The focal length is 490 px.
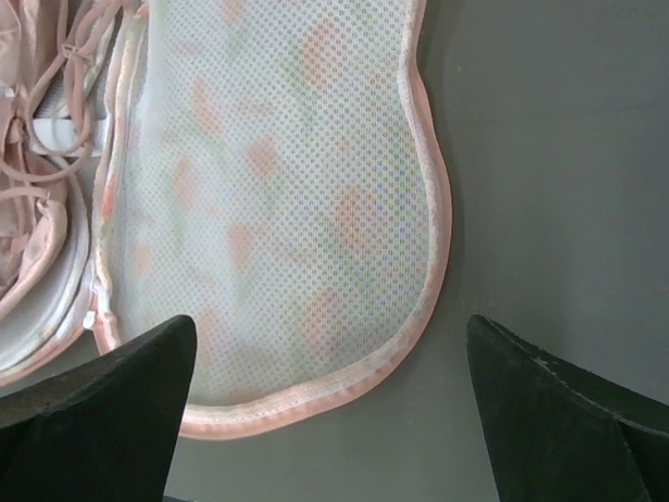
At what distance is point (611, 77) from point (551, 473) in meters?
0.160

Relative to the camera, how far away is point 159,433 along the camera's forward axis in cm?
11.7

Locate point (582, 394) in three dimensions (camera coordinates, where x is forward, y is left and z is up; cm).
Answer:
(8.6, -4.4, -2.6)

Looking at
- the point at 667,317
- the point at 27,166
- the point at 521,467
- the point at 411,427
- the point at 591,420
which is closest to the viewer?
the point at 591,420

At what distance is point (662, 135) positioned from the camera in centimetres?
17.8

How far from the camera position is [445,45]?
0.218 meters

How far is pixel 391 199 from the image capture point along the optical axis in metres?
0.212

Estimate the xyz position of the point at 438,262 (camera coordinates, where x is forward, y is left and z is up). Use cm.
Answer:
(20.2, -4.3, -0.5)

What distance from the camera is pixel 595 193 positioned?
18.5 cm

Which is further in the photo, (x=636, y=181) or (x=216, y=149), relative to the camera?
(x=216, y=149)

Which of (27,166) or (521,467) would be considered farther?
(27,166)

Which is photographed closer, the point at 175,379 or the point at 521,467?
the point at 521,467

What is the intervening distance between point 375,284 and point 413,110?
7.6 centimetres

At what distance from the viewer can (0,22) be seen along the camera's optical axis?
11.71 inches

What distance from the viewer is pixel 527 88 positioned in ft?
0.659

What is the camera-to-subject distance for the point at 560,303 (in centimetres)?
18.6

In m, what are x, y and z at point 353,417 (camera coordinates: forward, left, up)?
(0.217, -0.009, -0.074)

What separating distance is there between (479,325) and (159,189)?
0.200m

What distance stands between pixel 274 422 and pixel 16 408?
136 millimetres

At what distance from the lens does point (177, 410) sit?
0.131 m

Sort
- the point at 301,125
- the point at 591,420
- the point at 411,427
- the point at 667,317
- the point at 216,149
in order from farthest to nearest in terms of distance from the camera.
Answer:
the point at 216,149 → the point at 301,125 → the point at 411,427 → the point at 667,317 → the point at 591,420

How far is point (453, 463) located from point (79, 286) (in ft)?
0.726

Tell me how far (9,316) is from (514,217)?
277 mm
